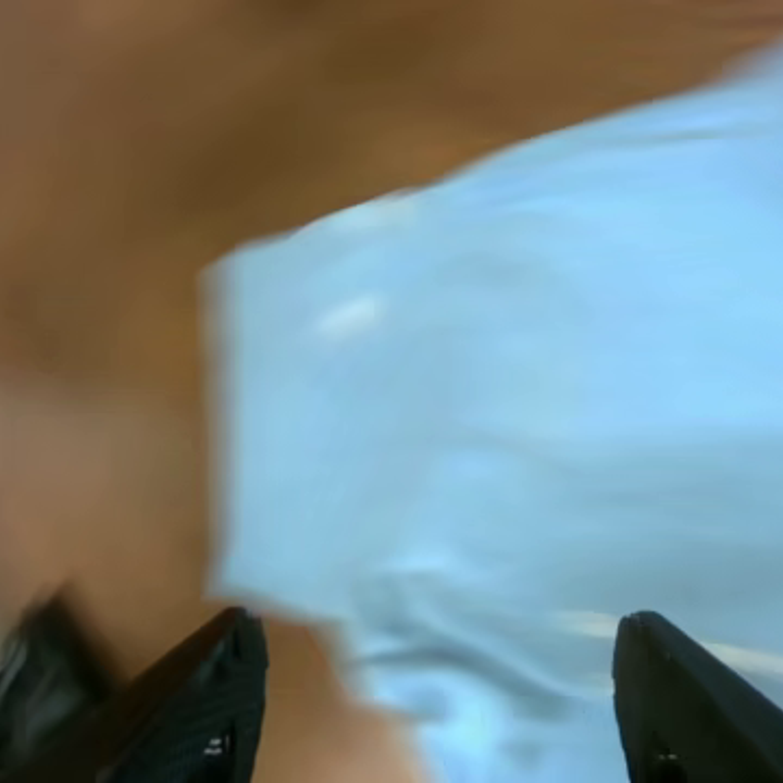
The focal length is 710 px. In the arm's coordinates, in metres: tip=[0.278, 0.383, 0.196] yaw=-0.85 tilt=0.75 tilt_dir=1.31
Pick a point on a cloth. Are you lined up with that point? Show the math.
Cloth: at (697, 370)
Going straight down, the gripper lands at: (680, 562)
Error right in the picture ≈ 0.010 m
Error up in the picture ≈ 0.074 m
Picture right, in the arm's axes = (cos(yaw), sin(yaw)) = (cos(-0.85), sin(-0.85)) = (0.660, -0.751)
Picture up, in the arm's axes = (-sin(yaw), cos(yaw)) = (0.751, 0.660)
Move = error right × picture right + error up × picture up = 0.010 × (0.660, -0.751) + 0.074 × (0.751, 0.660) = (0.062, 0.041) m
Goal = tip + move = (0.278, 0.383) + (0.062, 0.041) = (0.340, 0.424) m
Length of the move = √(0.062² + 0.041²) = 0.074 m
Lined up (within 0.02 m)? 0.074 ≥ 0.02, so no
